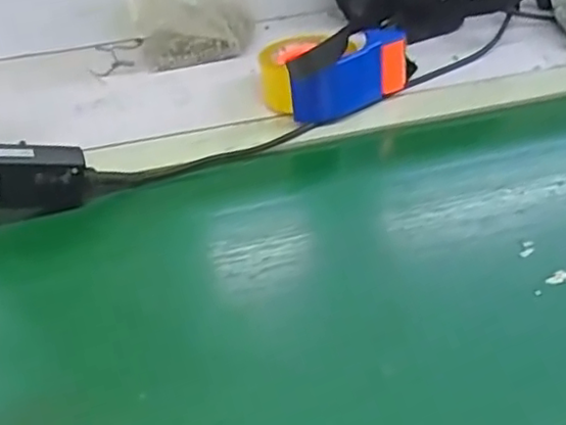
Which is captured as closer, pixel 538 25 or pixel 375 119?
pixel 375 119

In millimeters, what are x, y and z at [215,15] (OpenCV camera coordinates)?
(-81, -234, 790)

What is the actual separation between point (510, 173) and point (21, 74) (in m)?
0.562

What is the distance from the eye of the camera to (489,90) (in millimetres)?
793

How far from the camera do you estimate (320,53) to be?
2.166ft

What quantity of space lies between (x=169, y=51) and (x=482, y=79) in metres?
0.373

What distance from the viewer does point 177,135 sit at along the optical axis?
0.696 meters

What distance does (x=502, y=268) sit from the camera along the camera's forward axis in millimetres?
559

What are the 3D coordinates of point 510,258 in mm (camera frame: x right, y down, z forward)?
(192, 39, 557)

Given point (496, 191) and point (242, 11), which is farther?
point (242, 11)

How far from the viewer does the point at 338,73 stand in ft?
2.245

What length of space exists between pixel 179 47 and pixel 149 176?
22.7cm

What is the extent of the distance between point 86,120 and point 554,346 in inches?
20.11

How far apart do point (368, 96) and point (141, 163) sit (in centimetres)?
25.1

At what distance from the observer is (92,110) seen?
2.368ft

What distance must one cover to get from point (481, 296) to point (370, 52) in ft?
0.913

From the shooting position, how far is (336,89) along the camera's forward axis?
69.1 cm

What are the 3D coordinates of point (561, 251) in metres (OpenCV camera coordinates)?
(0.237, 0.034, 0.563)

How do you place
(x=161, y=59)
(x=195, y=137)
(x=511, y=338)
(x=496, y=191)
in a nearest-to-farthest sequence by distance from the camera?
(x=511, y=338)
(x=496, y=191)
(x=195, y=137)
(x=161, y=59)

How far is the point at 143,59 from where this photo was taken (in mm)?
817

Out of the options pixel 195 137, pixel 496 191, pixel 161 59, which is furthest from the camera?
pixel 161 59

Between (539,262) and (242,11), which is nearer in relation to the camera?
(539,262)

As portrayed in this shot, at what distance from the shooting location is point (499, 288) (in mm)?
558
